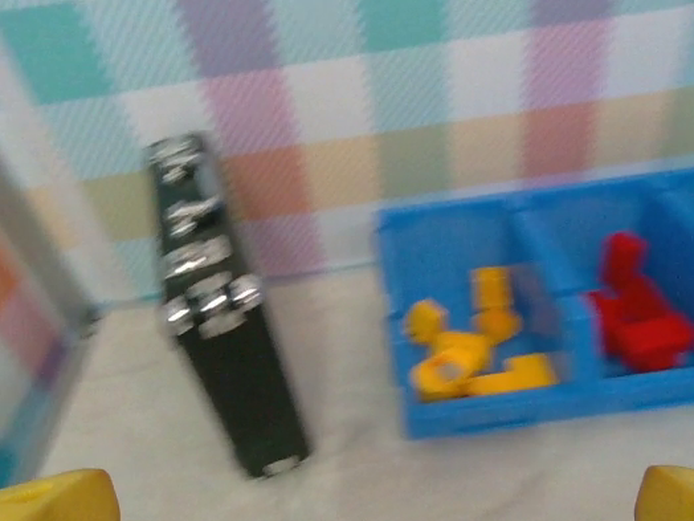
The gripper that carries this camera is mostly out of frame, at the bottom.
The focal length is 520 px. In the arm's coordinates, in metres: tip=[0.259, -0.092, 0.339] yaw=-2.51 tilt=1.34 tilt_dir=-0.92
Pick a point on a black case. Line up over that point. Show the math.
Black case: at (212, 302)
Where the gripper would land: below the picture
Offset right in the picture ≈ -0.110 m
Offset up in the picture ≈ 0.202 m
Picture right, in the arm's axes = (cos(yaw), sin(yaw)) = (cos(-2.51), sin(-2.51)) = (-0.807, -0.590)
Picture up, in the arm's axes = (-sin(yaw), cos(yaw)) = (0.590, -0.807)
Move = offset right * picture right + offset up * picture up = -0.110 * (-0.807, -0.590) + 0.202 * (0.590, -0.807) = (0.208, -0.098) m
New position = tip + move = (0.259, -0.092) + (0.208, -0.098) = (0.467, -0.190) m
Length of the move = sqrt(0.208^2 + (-0.098)^2) = 0.230 m
Already lined up (within 0.02 m)? 0.230 >= 0.02, so no
